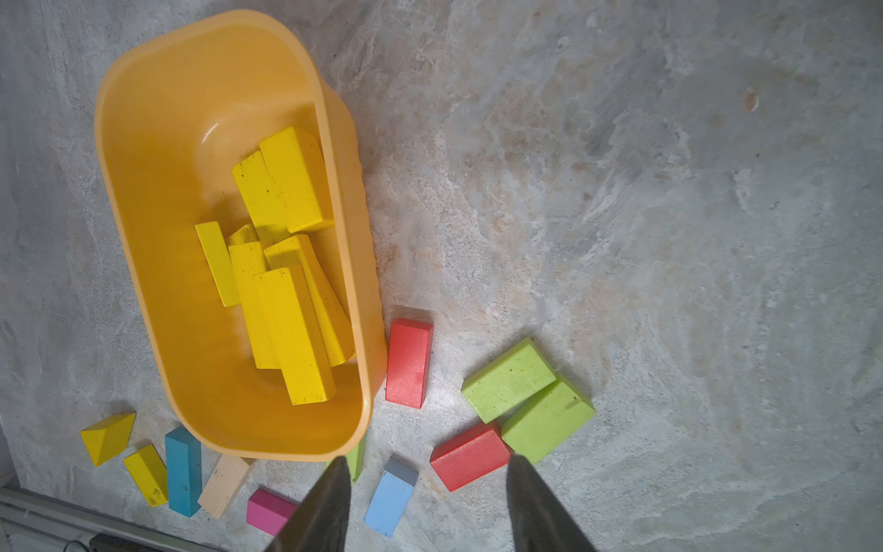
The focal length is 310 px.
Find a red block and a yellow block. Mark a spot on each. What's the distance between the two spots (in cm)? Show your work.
Red block: at (476, 451), depth ≈ 23.3 cm
Yellow block: at (283, 292), depth ≈ 20.6 cm
Difference across the image ≈ 17.3 cm
Depth difference = 23.3 - 20.6 = 2.7 cm
Distance = √(difference across the image² + depth difference²) = √(17.3² + 2.7²) = 17.5 cm
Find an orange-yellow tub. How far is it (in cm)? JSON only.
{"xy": [216, 85], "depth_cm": 20.8}
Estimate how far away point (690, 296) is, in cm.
19.3
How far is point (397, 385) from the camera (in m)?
0.237
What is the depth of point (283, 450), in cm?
21.4
